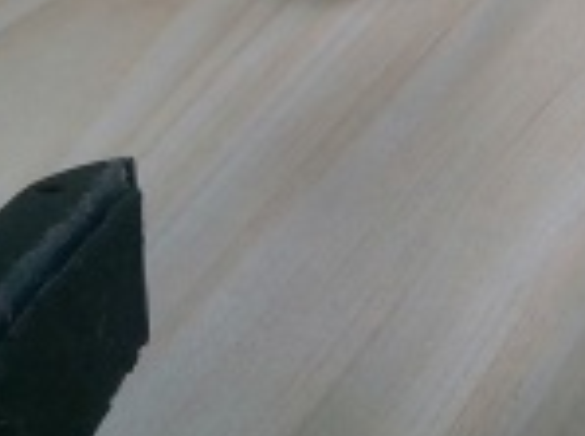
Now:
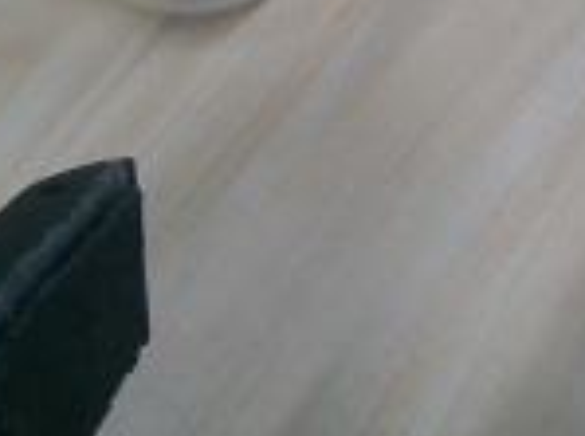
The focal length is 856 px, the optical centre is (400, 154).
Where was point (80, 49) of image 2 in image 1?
[217, 2]
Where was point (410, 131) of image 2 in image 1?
[531, 99]
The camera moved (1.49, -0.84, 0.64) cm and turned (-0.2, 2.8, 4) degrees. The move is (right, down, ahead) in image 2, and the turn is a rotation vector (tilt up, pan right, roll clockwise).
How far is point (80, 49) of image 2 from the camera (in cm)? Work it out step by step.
Same point in image 1: (217, 2)
Lens distortion: small
Corrected for the turn = (217, 2) rotated by (0.2, -2.8, -4) degrees = (162, 12)
Parallax in x = 162 − 80 = 82 px
Pixels from centre = 162 − 400 = -238 px
Depth = (focal length × move right − pixels from centre × move ahead) / parallax = (856 × 1.49 − (-238) × 0.64) / 82 = (1275.44 − (-152.32)) / 82 = 1427.76 / 82 = 17.4 cm
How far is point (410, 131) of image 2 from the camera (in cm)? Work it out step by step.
Same point in image 1: (531, 99)
Lens distortion: small
Corrected for the turn = (531, 99) rotated by (0.2, -2.8, -4) degrees = (484, 89)
Parallax in x = 484 − 410 = 74 px
Pixels from centre = 484 − 400 = 84 px
Depth = (focal length × move right − pixels from centre × move ahead) / parallax = (856 × 1.49 − 84 × 0.64) / 74 = (1275.44 − 53.76) / 74 = 1221.68 / 74 = 16.5 cm
